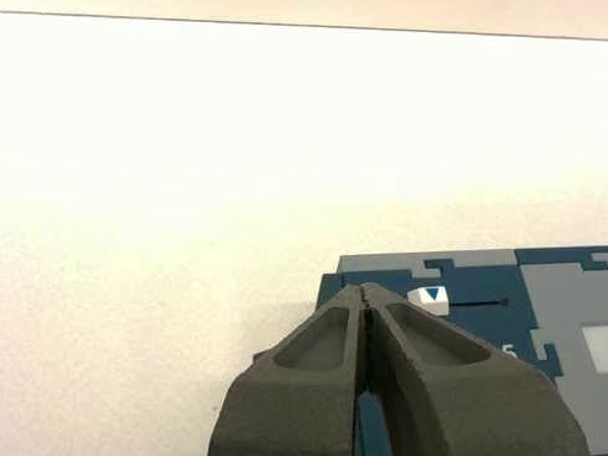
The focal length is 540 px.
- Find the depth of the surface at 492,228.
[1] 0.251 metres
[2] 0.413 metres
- 2
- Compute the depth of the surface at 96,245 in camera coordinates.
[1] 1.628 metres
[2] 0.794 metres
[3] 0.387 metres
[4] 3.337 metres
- 3
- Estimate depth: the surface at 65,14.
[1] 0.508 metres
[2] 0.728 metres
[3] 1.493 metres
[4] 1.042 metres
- 1
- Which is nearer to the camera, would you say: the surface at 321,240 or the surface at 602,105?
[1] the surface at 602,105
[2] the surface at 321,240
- 2
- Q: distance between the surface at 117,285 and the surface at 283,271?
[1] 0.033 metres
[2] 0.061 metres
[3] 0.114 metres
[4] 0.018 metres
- 3
